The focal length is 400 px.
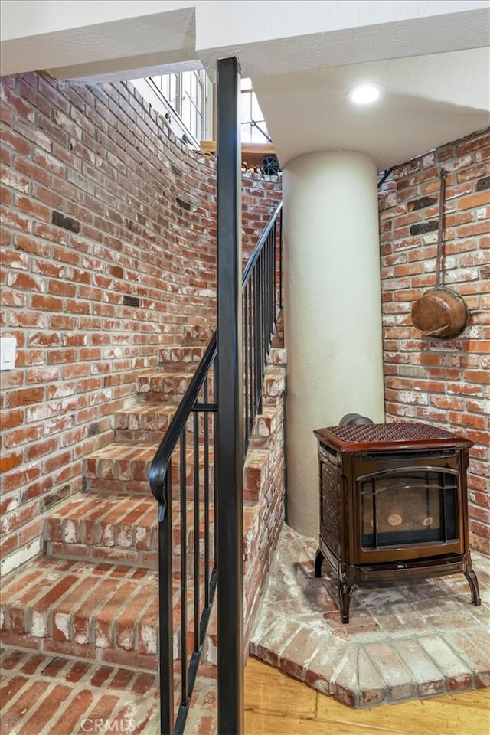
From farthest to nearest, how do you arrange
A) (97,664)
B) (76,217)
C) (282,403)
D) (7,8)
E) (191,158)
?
(191,158) > (282,403) > (76,217) > (97,664) > (7,8)

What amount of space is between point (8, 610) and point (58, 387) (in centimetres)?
90

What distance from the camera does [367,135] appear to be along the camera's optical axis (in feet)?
7.33

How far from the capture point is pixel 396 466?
170 centimetres

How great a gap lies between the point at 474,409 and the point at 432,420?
251mm

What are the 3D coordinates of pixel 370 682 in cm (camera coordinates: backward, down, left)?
(-140, 111, -44)

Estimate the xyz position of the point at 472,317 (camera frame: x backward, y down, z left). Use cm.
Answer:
(-222, -28, -127)

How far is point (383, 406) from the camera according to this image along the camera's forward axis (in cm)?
254

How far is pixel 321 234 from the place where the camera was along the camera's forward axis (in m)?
2.42

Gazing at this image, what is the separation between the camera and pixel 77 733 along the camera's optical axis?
3.98 ft

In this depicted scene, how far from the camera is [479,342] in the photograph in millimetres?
2191

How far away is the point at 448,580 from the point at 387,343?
1.39 metres

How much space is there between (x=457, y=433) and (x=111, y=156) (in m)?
2.55

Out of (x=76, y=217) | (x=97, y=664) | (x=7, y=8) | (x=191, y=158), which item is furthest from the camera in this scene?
(x=191, y=158)

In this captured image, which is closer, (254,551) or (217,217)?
(217,217)

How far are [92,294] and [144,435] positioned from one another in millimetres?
842

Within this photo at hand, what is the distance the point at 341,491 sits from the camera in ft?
5.63

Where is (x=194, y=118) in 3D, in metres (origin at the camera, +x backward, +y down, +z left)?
(-4.34, -2.71, 0.55)

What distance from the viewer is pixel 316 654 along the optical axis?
4.99ft

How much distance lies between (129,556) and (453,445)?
150 centimetres

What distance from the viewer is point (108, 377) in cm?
227

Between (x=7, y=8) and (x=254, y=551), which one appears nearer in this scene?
(x=7, y=8)

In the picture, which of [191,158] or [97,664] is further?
[191,158]
